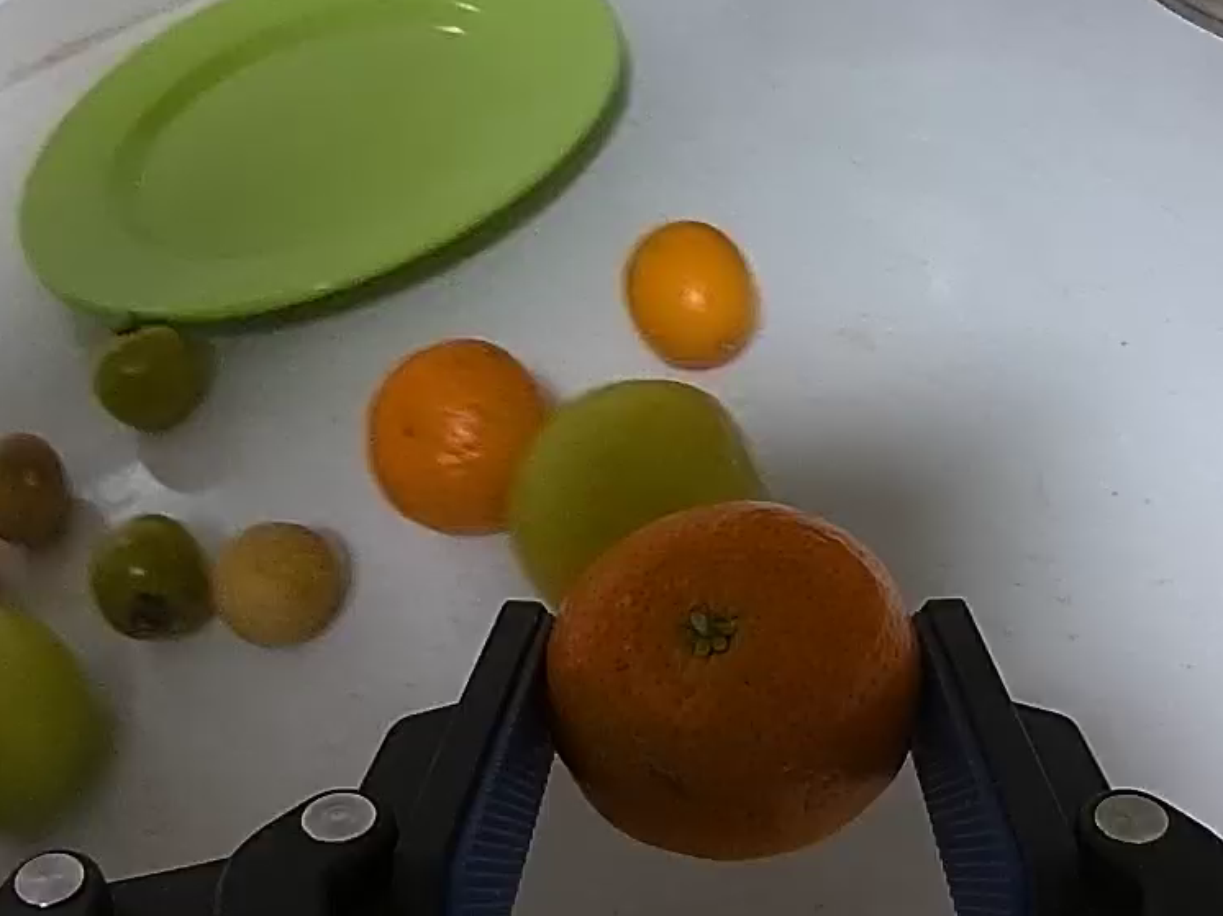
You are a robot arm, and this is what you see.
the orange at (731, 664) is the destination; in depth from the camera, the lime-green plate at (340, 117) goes closer
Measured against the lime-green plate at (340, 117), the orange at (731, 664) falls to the right in the image.
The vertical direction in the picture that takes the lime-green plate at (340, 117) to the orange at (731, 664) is down.
